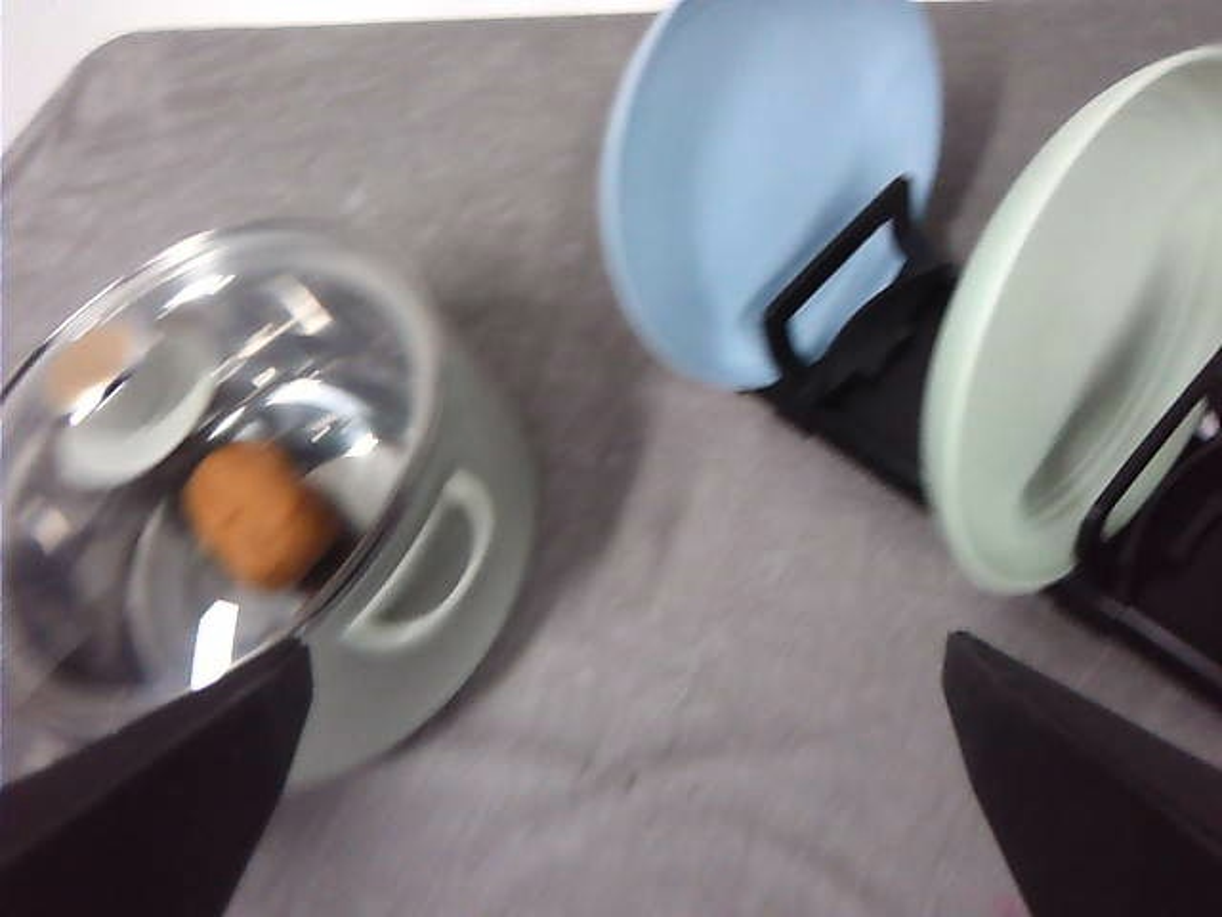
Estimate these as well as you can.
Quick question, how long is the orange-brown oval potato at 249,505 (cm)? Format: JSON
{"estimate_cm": 7.6}
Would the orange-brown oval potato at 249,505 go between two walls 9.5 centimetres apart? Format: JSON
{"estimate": true}
